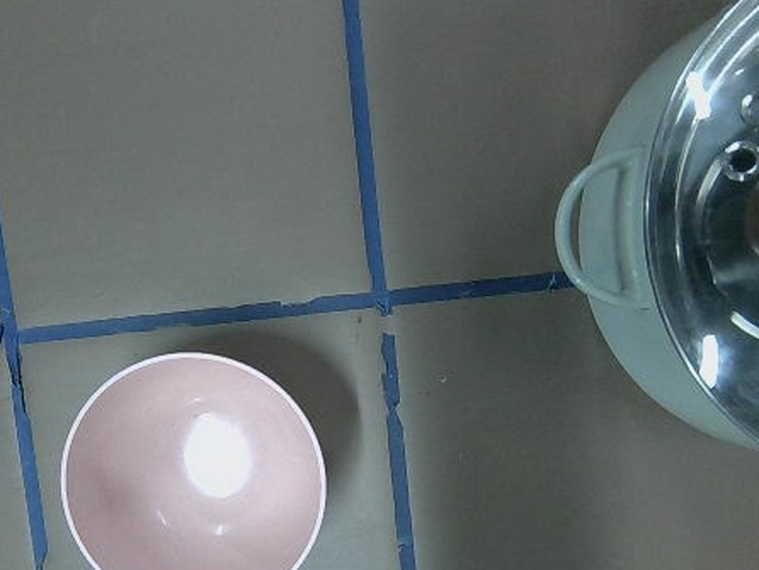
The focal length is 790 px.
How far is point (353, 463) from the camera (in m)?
0.499
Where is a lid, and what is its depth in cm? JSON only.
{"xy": [758, 155], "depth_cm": 41.3}
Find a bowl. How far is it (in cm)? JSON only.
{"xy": [194, 470], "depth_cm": 50.2}
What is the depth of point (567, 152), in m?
0.470
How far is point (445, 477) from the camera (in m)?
0.496
